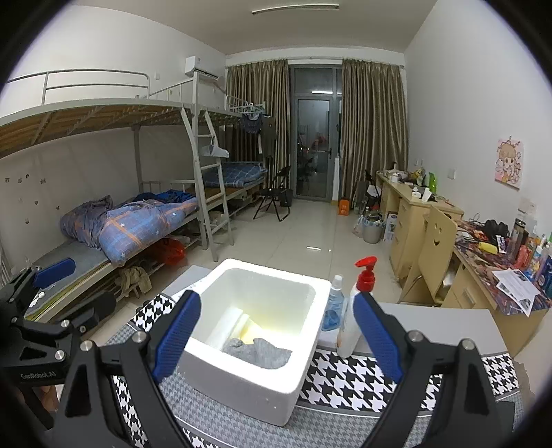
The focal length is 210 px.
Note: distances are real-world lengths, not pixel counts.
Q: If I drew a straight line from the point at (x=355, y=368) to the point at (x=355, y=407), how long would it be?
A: 8.1 centimeters.
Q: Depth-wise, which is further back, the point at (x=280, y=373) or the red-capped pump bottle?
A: The red-capped pump bottle.
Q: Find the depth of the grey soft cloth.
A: 26.3 centimeters.
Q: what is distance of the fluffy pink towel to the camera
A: Not in frame.
